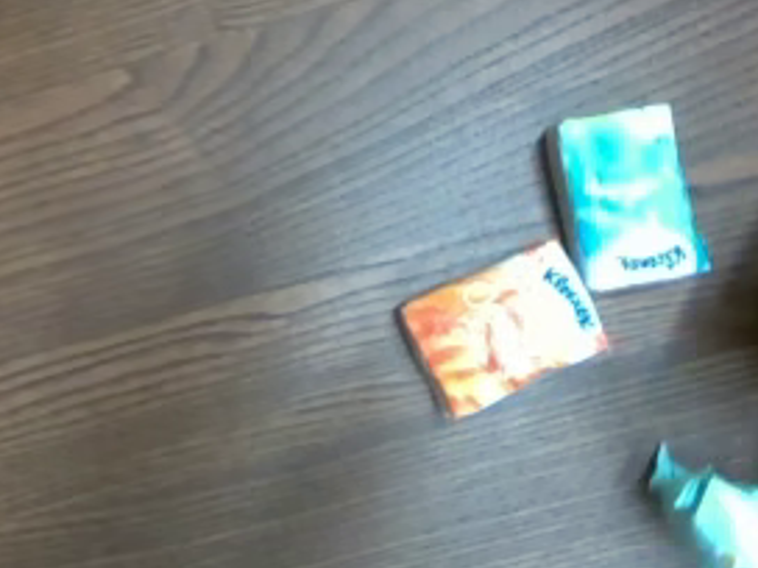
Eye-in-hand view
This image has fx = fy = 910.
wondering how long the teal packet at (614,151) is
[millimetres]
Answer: Probably 74 mm.
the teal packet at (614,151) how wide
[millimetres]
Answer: Best guess: 52 mm.
